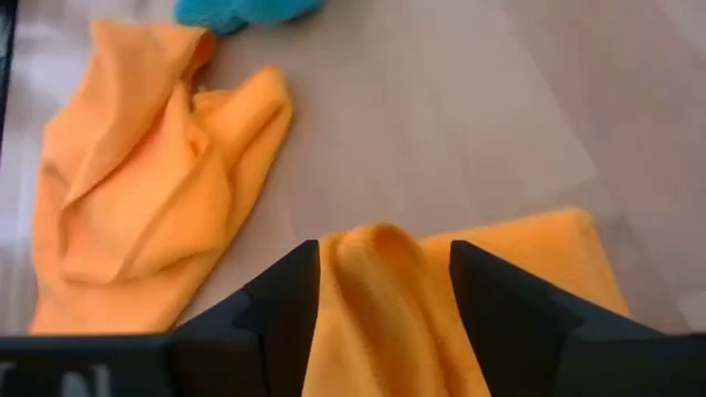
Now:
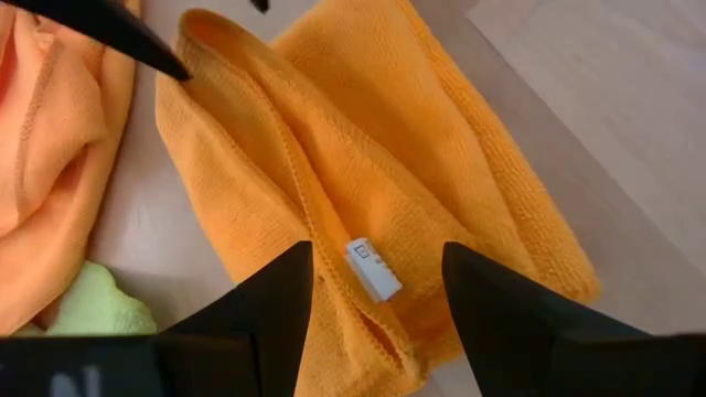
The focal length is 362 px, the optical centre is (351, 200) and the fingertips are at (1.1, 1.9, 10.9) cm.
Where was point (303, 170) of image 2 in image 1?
out of view
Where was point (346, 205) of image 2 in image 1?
out of view
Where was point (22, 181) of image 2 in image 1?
[131, 262]
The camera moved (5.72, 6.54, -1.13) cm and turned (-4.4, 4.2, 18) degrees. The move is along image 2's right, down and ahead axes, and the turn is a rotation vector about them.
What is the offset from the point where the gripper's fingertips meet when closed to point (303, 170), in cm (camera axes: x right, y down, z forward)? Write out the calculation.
Same point in image 1: out of view, so can't triangulate
Depth ≈ 13.2 cm
Right of the camera = (x − centre x) × depth ÷ focal length = (303 − 351) × 13.2 ÷ 362 = -1.8 cm
Down from the camera = (y − centre y) × depth ÷ focal length = (170 − 200) × 13.2 ÷ 362 = -1.1 cm
Offset = (right, down, depth) − fingertips = (-1.8, -1.1, 13.2) − (1.1, 1.9, 10.9) = (-2.9, -3.0, 2.3) cm
Between the fingers? no
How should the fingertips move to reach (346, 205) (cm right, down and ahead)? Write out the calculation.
Same point in image 1: out of view, so can't triangulate
Depth ≈ 13.0 cm
Right of the camera = (x − centre x) × depth ÷ focal length = (346 − 351) × 13.0 ÷ 362 = -0.2 cm
Down from the camera = (y − centre y) × depth ÷ focal length = (205 − 200) × 13.0 ÷ 362 = 0.2 cm
Offset = (right, down, depth) − fingertips = (-0.2, 0.2, 13.0) − (1.1, 1.9, 10.9) = (-1.3, -1.7, 2.1) cm
Between the fingers? no
